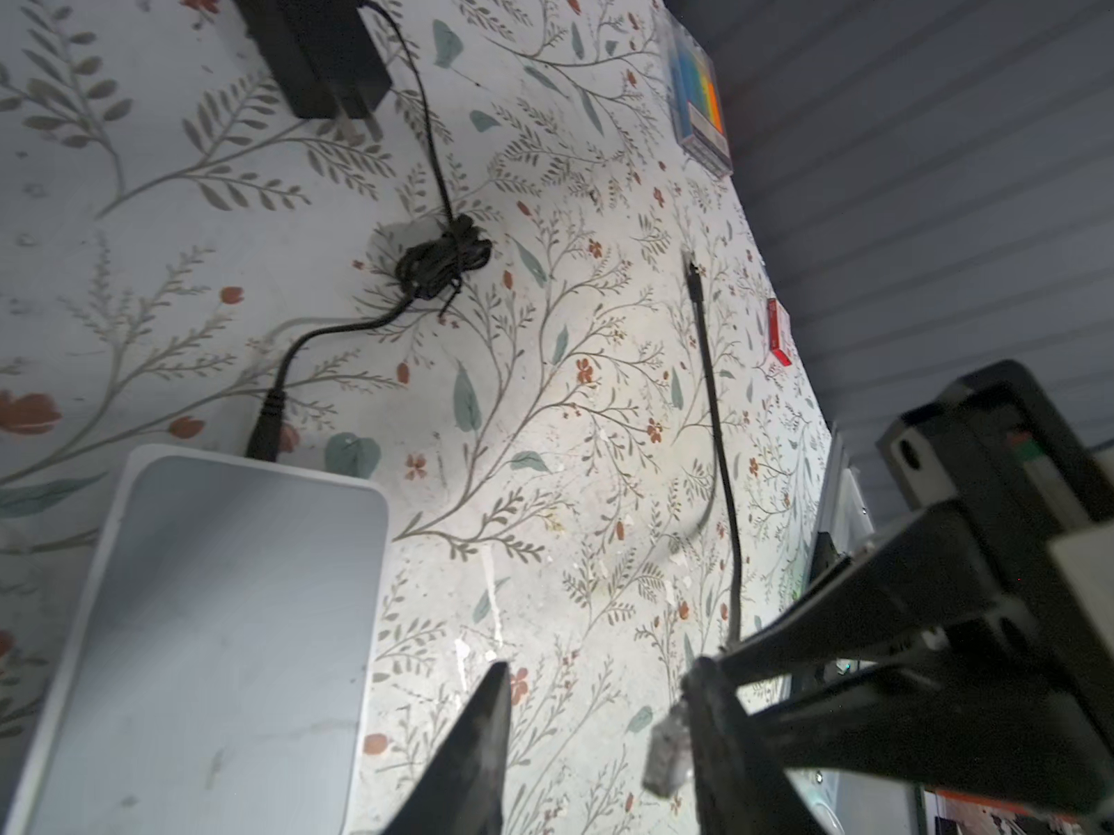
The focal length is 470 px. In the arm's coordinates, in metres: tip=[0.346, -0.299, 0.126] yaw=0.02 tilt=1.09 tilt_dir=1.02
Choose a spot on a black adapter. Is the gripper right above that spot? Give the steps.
Black adapter: at (310, 36)
Where the gripper would land: (364, 659)
Gap right in the picture ≈ -0.067 m
Gap up in the picture ≈ 0.197 m
Picture right, in the arm's axes = (cos(yaw), sin(yaw)) = (cos(0.02), sin(0.02)) = (1.000, 0.020)
Picture up, in the arm's axes = (-sin(yaw), cos(yaw)) = (-0.020, 1.000)
Move = gap right × picture right + gap up × picture up = -0.067 × (1.000, 0.020) + 0.197 × (-0.020, 1.000) = (-0.071, 0.196) m
New position = tip + move = (0.346, -0.299) + (-0.071, 0.196) = (0.275, -0.103) m
Distance to move = √((-0.071)² + 0.196²) = 0.208 m
Lined up (within 0.02 m)? 0.208 ≥ 0.02, so no
